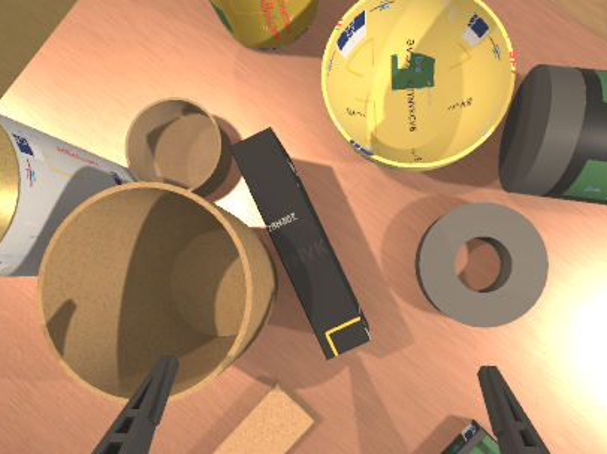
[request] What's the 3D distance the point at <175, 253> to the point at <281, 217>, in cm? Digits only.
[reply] 9
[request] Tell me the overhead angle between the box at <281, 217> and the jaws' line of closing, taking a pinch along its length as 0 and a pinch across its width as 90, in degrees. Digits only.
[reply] 63
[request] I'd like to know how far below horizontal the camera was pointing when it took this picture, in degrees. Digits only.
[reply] 80
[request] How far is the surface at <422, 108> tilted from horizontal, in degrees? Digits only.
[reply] 0
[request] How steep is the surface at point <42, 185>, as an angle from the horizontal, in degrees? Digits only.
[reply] 90
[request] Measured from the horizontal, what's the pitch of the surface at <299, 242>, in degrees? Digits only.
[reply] 0
